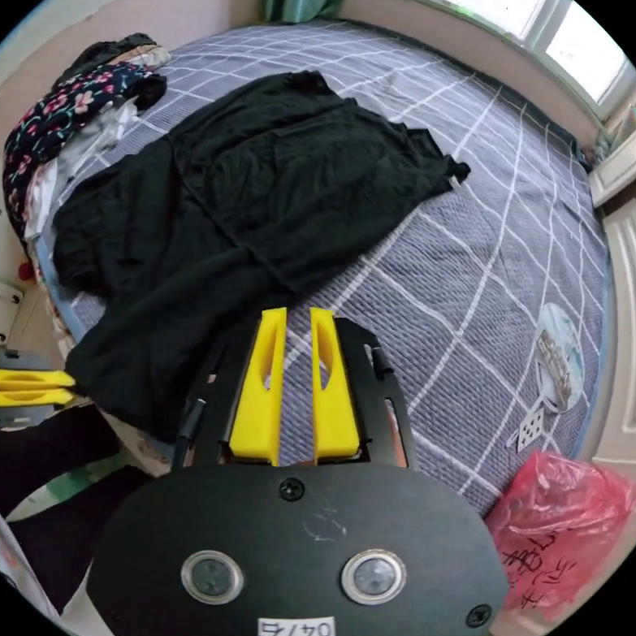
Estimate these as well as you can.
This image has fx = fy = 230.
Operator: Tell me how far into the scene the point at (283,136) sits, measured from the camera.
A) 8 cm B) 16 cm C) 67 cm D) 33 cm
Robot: D
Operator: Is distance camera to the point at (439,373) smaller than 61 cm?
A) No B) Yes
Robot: B
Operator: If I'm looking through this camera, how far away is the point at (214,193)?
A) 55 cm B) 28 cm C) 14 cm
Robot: B
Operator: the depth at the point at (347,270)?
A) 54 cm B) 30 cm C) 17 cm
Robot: B
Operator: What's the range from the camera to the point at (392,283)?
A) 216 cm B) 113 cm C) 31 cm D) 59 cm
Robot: C
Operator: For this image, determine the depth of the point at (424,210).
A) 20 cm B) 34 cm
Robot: B
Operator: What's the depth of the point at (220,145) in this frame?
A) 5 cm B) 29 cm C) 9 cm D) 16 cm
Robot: B
